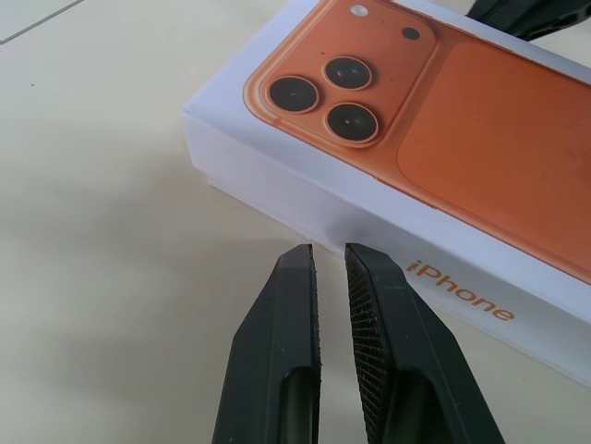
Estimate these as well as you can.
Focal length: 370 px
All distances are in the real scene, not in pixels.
distance from the spot at [15, 43] to the spot at [84, 215] is roughly 10.5cm
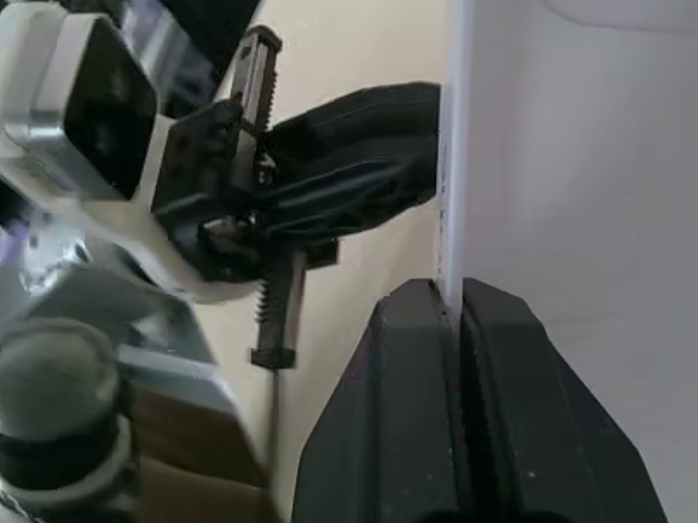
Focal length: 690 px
distance from the spot at [579, 14] to the spot at [4, 51] is roughly 13.9cm
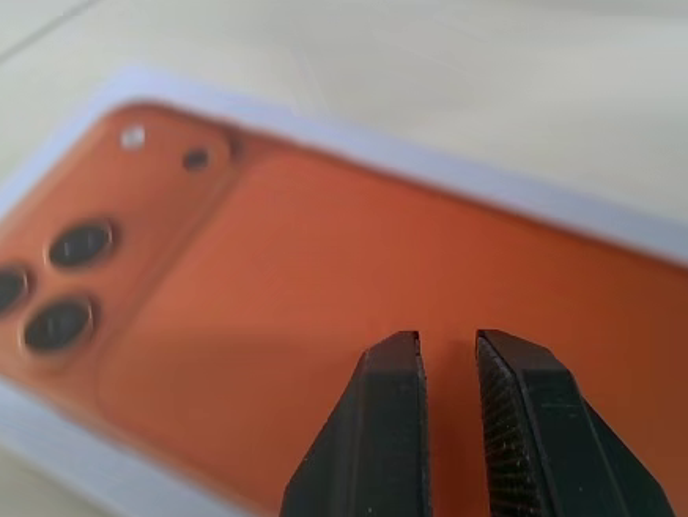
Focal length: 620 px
distance from the spot at [92, 166] to the spot at [336, 186] is roughly 6.2cm
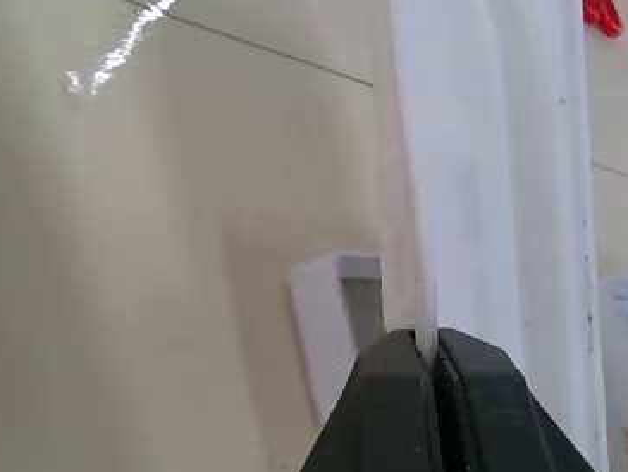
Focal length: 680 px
distance from the spot at [98, 173] to the spot at [0, 173] is roughly 2.6cm
